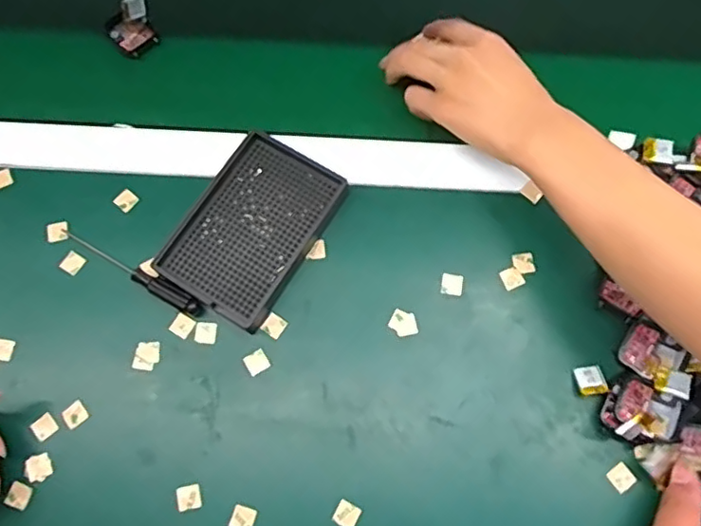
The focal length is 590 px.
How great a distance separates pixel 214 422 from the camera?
0.43 m

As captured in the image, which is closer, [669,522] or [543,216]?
[669,522]

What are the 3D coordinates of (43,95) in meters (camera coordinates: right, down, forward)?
(-0.272, -0.148, 0.525)

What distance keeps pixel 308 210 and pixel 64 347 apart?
212 mm

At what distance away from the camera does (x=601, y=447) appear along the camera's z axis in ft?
1.37

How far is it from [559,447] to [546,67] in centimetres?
31.8

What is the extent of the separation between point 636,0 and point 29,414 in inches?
29.96

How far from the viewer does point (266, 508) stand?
0.41 metres

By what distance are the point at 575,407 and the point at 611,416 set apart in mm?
24

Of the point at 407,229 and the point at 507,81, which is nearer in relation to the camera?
the point at 507,81

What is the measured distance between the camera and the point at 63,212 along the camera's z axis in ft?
1.57

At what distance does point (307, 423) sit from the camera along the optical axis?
0.43 meters

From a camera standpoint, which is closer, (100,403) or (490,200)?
(100,403)

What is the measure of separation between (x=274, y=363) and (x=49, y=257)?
0.20 meters

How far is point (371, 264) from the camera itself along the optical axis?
1.517 ft

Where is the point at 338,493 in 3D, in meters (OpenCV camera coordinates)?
(-0.009, 0.159, 0.412)

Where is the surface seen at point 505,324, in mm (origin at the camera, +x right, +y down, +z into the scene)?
(116, 46, 446)

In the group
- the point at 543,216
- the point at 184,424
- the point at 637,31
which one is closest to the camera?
the point at 184,424

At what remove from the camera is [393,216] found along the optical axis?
0.48 metres

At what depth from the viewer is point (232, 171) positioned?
46.8 cm

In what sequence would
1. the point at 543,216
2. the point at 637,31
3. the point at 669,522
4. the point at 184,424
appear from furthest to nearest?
the point at 637,31
the point at 543,216
the point at 184,424
the point at 669,522

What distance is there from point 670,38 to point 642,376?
1.629 ft

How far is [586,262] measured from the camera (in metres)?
0.45
